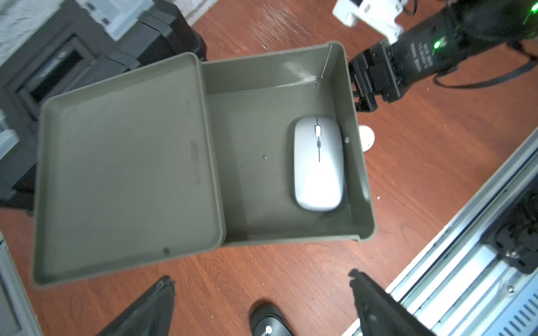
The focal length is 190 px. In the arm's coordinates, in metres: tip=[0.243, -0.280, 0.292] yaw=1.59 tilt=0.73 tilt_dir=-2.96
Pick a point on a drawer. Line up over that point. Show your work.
Drawer: at (276, 72)
Spot straight below the gripper: (286, 238)
Offset right in the image ≈ 0.000 m
Offset up in the image ≈ 0.201 m
Image right, in the arm's axes = (cos(yaw), sin(yaw)) = (cos(1.59), sin(1.59)) = (-0.019, 1.000)
Image up, in the arm's axes = (-sin(yaw), cos(yaw)) = (-1.000, -0.019)
Move = offset right × image right + offset up × image up = 0.000 × (-0.019, 1.000) + 0.201 × (-1.000, -0.019) = (-0.201, -0.004) m
Target = tip + move = (0.243, -0.280) + (-0.201, -0.004) = (0.042, -0.284) m
Distance to move = √((-0.201)² + (-0.004)²) = 0.201 m
Lined up before moving (within 0.02 m)? 0.201 ≥ 0.02, so no
